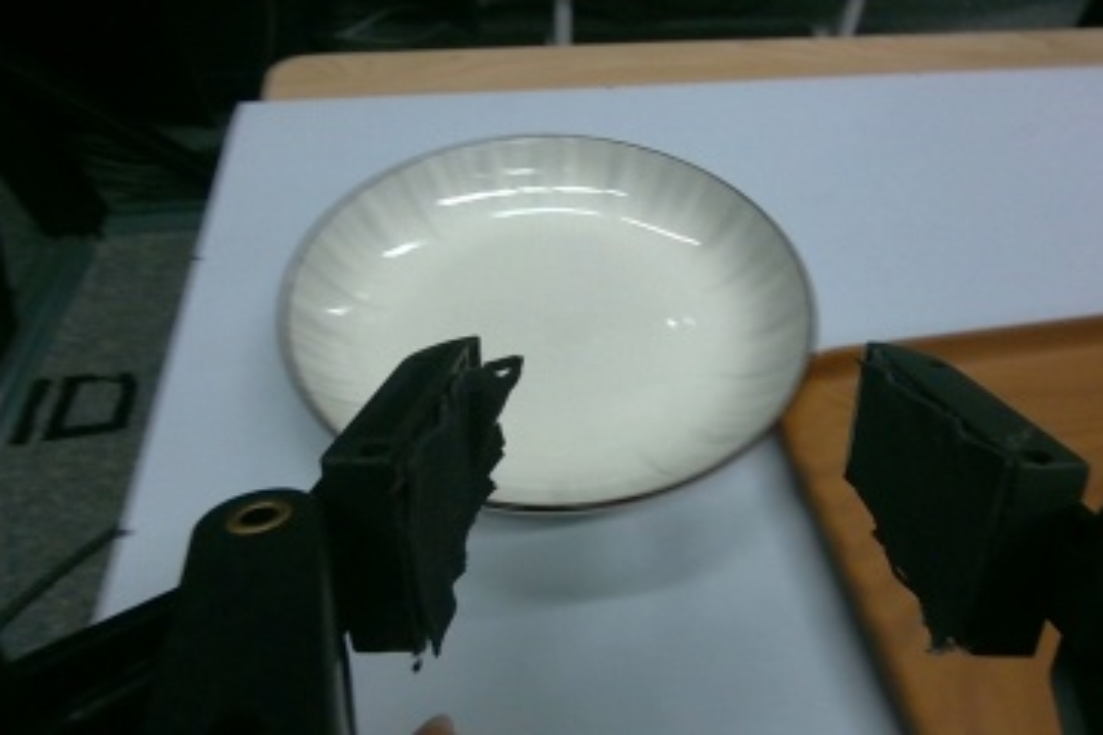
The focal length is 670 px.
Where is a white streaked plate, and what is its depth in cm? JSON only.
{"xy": [571, 249], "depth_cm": 27.7}
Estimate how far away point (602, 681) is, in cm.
18.0
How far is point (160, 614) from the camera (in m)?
0.063
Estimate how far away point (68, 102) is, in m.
1.071
